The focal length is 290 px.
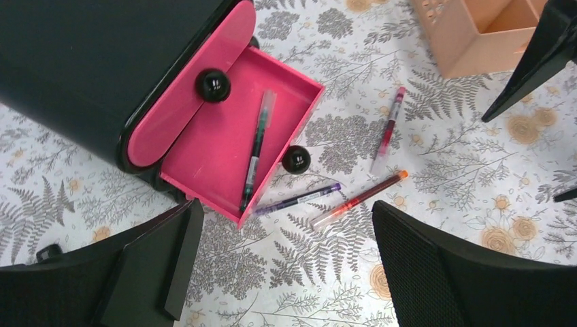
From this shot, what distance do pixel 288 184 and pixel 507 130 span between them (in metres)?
0.319

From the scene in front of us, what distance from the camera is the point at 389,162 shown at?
1.283 feet

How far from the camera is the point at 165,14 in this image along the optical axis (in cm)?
23.6

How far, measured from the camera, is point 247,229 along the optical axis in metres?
0.361

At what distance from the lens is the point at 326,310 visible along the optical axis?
33.2 cm

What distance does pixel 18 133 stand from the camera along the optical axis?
1.326 feet

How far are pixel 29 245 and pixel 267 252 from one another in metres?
0.291

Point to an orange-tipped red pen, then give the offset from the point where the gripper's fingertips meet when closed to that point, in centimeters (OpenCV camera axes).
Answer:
(359, 198), offset (9.0, 2.1, 21.7)

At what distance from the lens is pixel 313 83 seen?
31.8cm

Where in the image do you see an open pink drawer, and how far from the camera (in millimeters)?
(204,150), 315 millimeters

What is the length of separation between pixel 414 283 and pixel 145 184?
0.365 metres

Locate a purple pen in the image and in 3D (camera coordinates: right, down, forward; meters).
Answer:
[297,199], at (0.009, 0.041, 0.365)

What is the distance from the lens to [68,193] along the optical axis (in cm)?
37.6

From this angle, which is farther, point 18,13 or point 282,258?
point 282,258

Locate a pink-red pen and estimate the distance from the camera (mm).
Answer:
(388, 128), 399 mm

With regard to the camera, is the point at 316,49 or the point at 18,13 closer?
the point at 18,13

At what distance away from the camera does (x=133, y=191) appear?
377 mm

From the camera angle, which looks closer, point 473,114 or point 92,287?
point 92,287

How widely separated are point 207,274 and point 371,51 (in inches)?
15.48

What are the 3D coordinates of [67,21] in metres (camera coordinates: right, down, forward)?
(-0.179, -0.117, 0.234)

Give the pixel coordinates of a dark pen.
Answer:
[256, 151]

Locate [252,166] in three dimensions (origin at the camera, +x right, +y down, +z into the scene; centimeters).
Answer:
(-3.9, 0.0, 30.7)
